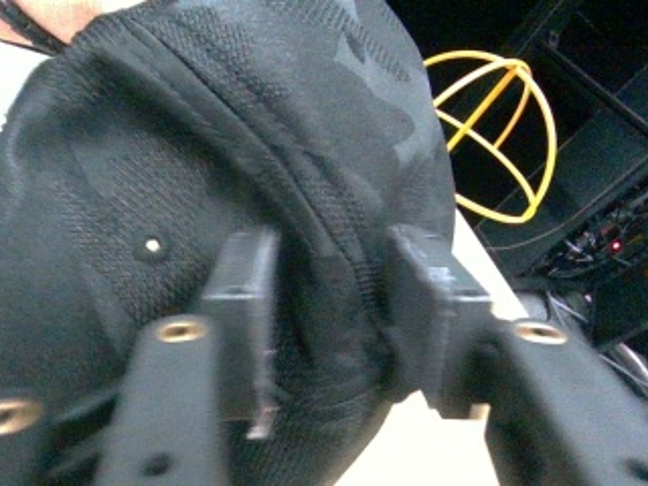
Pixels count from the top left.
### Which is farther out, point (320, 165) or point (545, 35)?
That's point (545, 35).

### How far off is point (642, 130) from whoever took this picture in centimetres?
I'd say 110.0 cm.

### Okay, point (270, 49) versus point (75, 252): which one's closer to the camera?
Should be point (75, 252).

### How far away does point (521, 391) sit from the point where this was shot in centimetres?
It's roughly 6.4 cm from the lens.

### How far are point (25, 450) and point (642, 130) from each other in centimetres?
About 134.4 cm apart.

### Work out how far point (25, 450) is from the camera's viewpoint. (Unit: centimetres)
About 5.2 cm from the camera.

